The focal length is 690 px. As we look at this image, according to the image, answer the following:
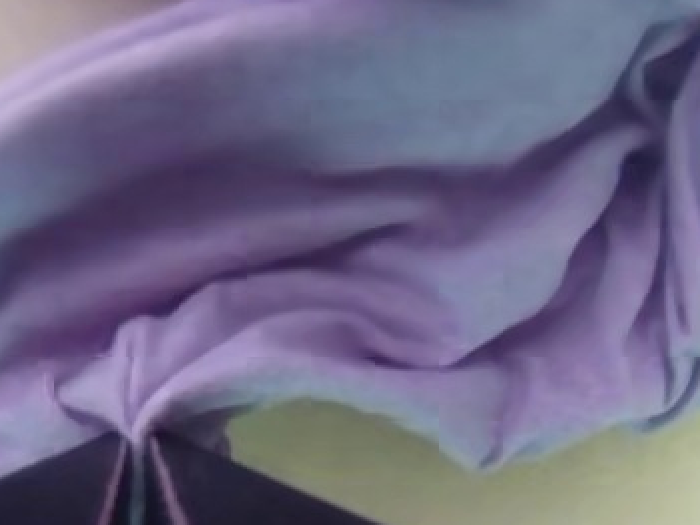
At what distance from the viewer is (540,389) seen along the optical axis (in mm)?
151

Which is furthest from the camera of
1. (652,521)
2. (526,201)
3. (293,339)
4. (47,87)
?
(652,521)

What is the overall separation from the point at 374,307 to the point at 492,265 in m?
0.03

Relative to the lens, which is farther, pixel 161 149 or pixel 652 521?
pixel 652 521

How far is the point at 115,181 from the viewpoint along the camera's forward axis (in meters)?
0.12

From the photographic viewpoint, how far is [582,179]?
6.26 inches

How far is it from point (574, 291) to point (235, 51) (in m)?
0.10

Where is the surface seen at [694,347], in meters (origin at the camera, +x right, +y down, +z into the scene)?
(0.089, 0.020, 0.159)

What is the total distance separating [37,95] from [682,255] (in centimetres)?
15.0

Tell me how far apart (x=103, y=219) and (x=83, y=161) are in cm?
1.2

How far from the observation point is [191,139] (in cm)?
12.1

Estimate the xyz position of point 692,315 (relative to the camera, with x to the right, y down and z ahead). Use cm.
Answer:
(8.8, 1.2, 15.8)

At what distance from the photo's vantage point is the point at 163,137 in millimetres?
118

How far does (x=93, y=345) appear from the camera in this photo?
119mm

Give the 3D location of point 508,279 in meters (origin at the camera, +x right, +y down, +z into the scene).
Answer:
(0.034, 0.003, 0.146)

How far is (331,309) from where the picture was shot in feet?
0.44

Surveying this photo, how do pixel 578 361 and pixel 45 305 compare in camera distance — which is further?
pixel 578 361

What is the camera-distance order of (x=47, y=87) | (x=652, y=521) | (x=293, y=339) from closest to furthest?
1. (x=47, y=87)
2. (x=293, y=339)
3. (x=652, y=521)

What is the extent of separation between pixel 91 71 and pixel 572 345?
0.12 meters

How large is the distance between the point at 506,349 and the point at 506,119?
0.05 m

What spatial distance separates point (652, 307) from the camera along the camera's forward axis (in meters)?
0.17

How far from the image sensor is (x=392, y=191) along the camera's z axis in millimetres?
142

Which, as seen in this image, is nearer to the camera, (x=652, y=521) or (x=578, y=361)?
(x=578, y=361)
